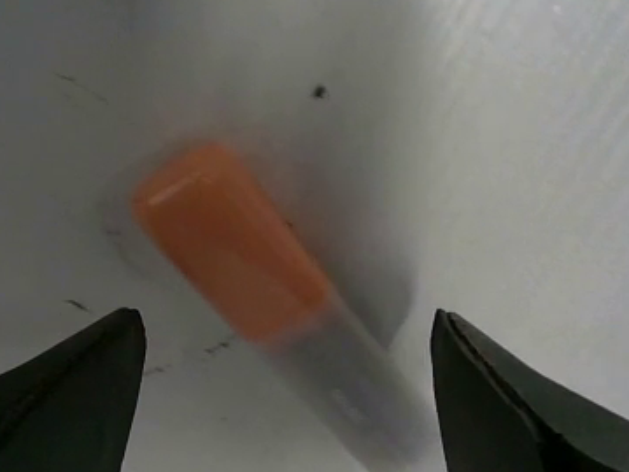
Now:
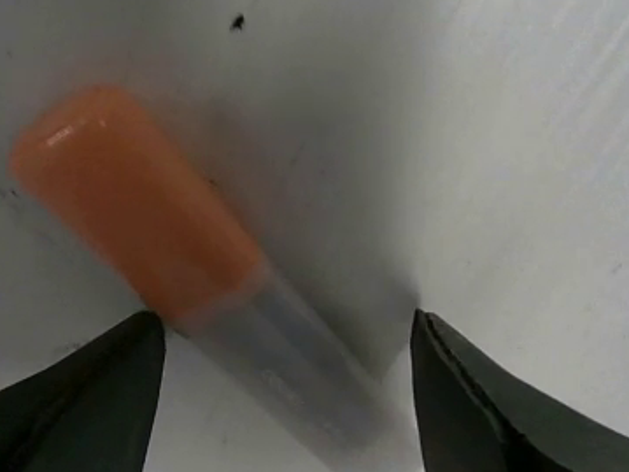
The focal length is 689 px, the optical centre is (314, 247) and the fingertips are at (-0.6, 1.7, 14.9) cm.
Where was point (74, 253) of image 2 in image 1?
[165, 286]
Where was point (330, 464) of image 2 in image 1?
out of view
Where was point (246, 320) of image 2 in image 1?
[316, 342]
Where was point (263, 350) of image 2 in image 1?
[329, 370]
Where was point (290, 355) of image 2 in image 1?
[352, 375]
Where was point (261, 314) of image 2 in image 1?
[328, 338]
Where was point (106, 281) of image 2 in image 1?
[190, 309]
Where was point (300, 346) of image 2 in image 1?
[360, 367]
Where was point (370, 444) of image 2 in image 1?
[421, 460]
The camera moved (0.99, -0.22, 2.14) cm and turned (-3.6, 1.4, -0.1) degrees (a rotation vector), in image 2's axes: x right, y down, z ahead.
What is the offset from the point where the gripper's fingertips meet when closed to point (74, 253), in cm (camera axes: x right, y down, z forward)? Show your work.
Match in image 1: (165, 286)
Lens distortion: small
With the camera's turn undone = (165, 286) rotated by (3.6, -1.4, 0.1) degrees = (147, 242)
Parallax in x = 147 - 74 = 73 px
Pixels from centre = 147 - 314 = -167 px
Depth = (focal length · move right - pixels from centre · move ahead) / parallax = (689 · 0.99 - (-167) · 2.14) / 73 = (682.11 - (-357.38)) / 73 = 1039.49 / 73 = 14.2 cm
Right of the camera = (x - centre x) · depth / focal length = (74 - 314) · 14.2 / 689 = -4.9 cm
Down from the camera = (y - centre y) · depth / focal length = (253 - 247) · 14.2 / 689 = 0.1 cm
Offset = (right, down, depth) - fingertips = (-4.9, 0.1, 14.2) - (-0.6, 1.7, 14.9) = (-4.3, -1.6, -0.7) cm
Is that point where the fingertips would close? maybe
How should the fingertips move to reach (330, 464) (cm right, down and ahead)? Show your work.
Match in image 1: out of view, so can't triangulate
Depth ≈ 16.6 cm
Right of the camera = (x - centre x) · depth / focal length = (330 - 314) · 16.6 / 689 = 0.4 cm
Down from the camera = (y - centre y) · depth / focal length = (464 - 247) · 16.6 / 689 = 5.2 cm
Offset = (right, down, depth) - fingertips = (0.4, 5.2, 16.6) - (-0.6, 1.7, 14.9) = (1.0, 3.5, 1.7) cm
Is that point where the fingertips would close? no
